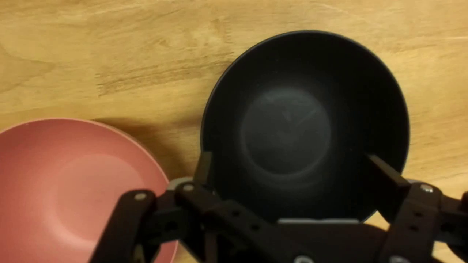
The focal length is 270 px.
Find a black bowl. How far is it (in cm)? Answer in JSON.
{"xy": [306, 110], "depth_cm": 26.9}
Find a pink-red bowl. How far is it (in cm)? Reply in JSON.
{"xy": [74, 163], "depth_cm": 26.3}
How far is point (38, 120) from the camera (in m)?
0.205
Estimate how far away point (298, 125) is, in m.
0.270
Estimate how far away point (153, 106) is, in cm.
26.2
